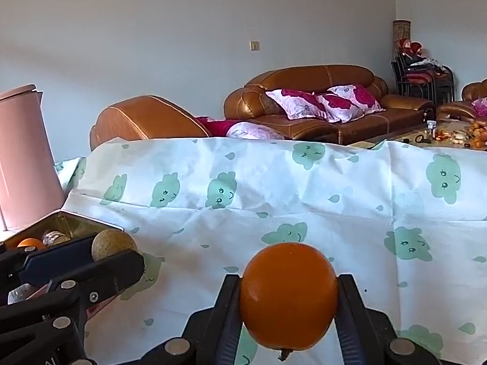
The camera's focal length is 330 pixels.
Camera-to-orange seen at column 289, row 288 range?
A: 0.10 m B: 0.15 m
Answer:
A: 0.10 m
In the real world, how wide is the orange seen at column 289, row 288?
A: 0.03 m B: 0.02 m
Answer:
A: 0.03 m
